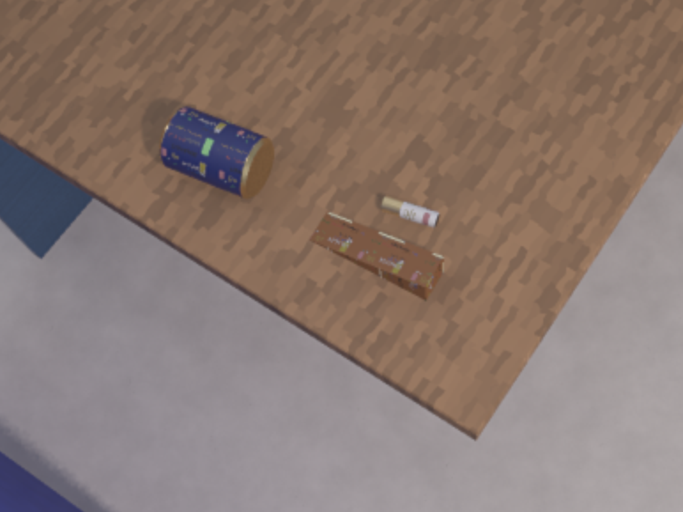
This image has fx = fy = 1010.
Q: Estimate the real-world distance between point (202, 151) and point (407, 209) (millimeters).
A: 236 mm.
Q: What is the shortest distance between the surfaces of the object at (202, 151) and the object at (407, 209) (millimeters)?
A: 137 mm.
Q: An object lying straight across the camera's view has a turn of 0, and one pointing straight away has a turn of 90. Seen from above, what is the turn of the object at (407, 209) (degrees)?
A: 22 degrees.
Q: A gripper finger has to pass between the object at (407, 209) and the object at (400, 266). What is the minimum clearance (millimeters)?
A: 28 mm.
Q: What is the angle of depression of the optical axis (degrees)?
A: 65 degrees.
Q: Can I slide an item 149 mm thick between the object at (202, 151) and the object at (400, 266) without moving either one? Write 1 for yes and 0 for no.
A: 0
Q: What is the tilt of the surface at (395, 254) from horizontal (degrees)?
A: 15 degrees.
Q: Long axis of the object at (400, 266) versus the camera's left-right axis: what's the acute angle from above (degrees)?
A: 31 degrees.
